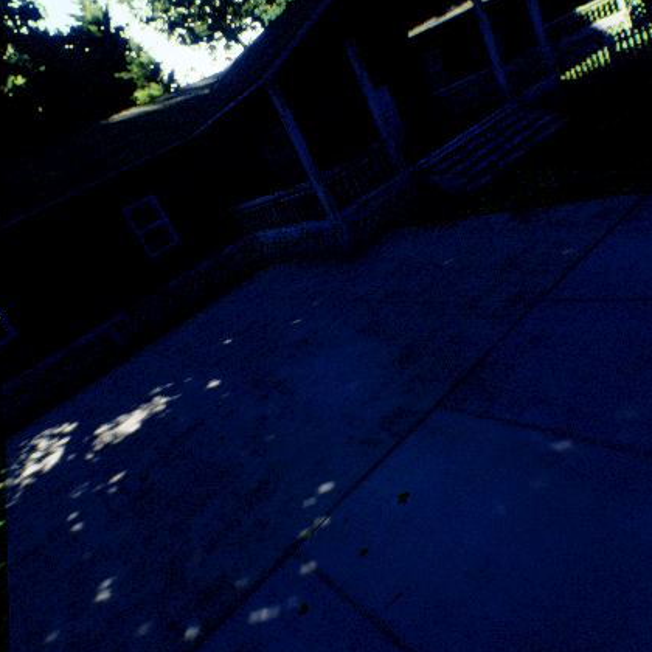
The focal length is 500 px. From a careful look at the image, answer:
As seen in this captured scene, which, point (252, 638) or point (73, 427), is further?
point (73, 427)

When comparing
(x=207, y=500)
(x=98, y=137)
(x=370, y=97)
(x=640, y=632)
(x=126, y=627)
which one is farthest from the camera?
(x=98, y=137)

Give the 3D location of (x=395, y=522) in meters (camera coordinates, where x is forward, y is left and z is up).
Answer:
(4.37, -0.56, -1.64)

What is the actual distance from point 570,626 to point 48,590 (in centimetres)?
546

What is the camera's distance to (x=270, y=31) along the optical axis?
14.5 m

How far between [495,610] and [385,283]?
670 cm

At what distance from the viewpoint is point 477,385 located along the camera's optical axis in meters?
5.53

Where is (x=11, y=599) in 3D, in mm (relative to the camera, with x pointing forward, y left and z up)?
(5891, 3760, -3240)

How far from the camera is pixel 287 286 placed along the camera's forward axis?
12396 mm

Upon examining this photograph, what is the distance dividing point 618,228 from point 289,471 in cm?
566

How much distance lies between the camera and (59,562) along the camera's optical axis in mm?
6127

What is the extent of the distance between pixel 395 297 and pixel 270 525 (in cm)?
475

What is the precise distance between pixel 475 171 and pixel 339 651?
1128 cm

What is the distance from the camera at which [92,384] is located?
1266 centimetres

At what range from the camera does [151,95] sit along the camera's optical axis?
39898 mm

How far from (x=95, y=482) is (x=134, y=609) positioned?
328cm

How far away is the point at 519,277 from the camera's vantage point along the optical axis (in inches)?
288

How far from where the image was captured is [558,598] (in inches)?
128

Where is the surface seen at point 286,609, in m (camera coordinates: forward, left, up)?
(4.10, 0.33, -2.24)

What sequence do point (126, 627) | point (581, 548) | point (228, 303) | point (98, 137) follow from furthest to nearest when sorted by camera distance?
point (98, 137) → point (228, 303) → point (126, 627) → point (581, 548)

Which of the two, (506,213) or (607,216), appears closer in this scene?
(607,216)

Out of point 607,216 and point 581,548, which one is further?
point 607,216

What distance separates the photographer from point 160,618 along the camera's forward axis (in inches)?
182
